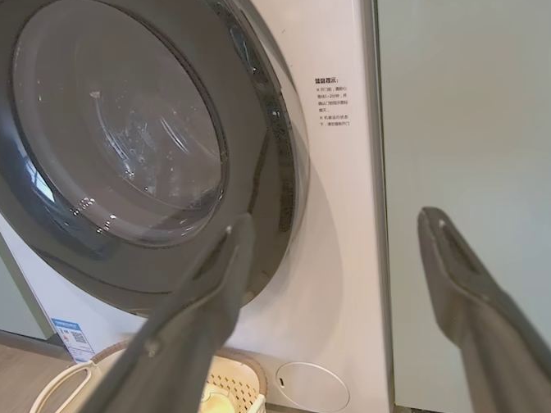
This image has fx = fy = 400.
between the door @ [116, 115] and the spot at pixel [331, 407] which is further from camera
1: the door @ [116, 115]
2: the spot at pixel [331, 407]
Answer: 2
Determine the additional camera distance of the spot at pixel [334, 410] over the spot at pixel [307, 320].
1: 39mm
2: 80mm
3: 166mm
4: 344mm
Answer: 2
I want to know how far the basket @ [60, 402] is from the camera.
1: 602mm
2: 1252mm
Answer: 1
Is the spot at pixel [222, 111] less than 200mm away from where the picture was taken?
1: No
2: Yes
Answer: 1
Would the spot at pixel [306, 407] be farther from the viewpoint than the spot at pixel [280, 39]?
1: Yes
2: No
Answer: 1
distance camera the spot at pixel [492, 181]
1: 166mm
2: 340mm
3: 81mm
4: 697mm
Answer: 2
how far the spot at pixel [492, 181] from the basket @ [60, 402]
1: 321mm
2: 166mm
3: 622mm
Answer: 3
